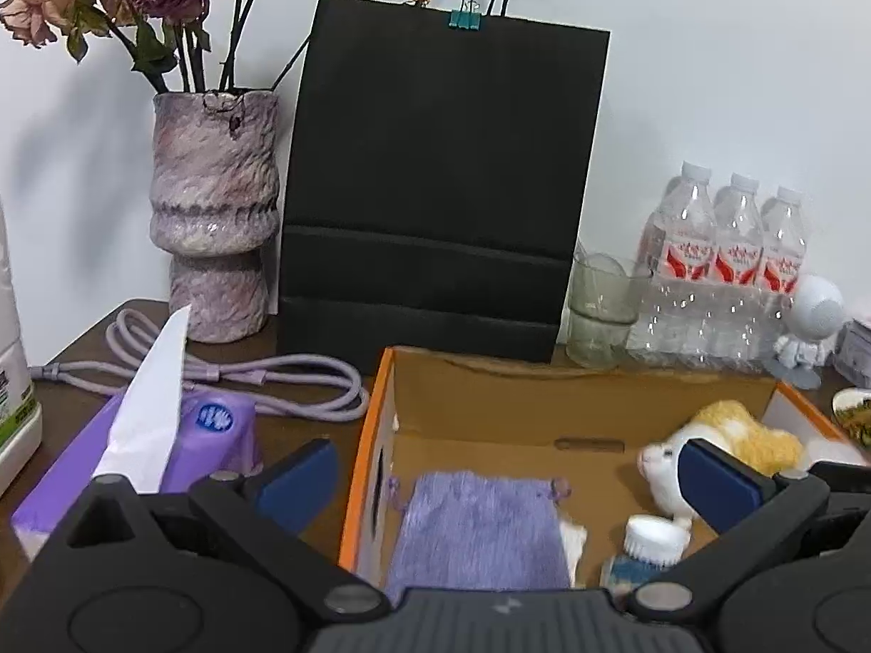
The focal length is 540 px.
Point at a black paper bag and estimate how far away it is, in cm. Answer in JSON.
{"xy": [442, 177], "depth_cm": 43.2}
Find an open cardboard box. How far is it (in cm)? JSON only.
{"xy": [584, 405], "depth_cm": 40.2}
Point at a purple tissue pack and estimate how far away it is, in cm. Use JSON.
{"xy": [150, 454], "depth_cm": 19.2}
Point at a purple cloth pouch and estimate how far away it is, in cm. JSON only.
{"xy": [476, 540], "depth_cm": 27.2}
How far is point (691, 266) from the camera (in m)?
0.540
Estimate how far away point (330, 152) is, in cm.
40.9
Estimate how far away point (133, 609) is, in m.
0.046
